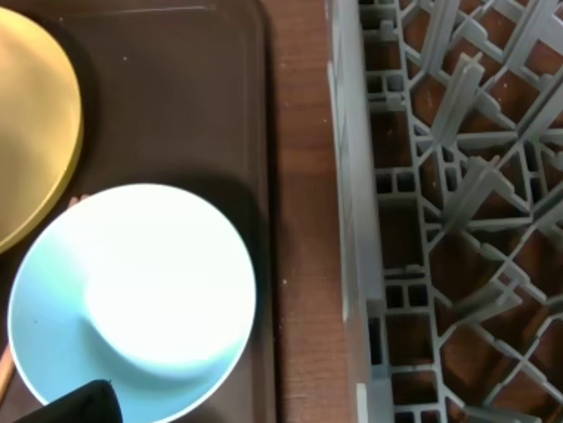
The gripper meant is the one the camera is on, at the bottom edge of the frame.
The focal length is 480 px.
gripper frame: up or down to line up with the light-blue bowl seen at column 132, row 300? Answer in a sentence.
In the end effector's frame, pointing straight at the light-blue bowl seen at column 132, row 300 requires the gripper to move down.
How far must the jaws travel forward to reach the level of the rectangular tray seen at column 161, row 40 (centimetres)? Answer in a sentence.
It's 28.0 centimeters.
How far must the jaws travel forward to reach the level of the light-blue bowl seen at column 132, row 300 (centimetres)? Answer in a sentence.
It's 16.4 centimeters.
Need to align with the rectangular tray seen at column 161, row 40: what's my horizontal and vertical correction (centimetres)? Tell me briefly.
Just 12.7 centimeters to the left and 6.3 centimeters up.
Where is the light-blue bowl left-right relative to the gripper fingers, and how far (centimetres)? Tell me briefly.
From here, 12.3 centimeters to the left.
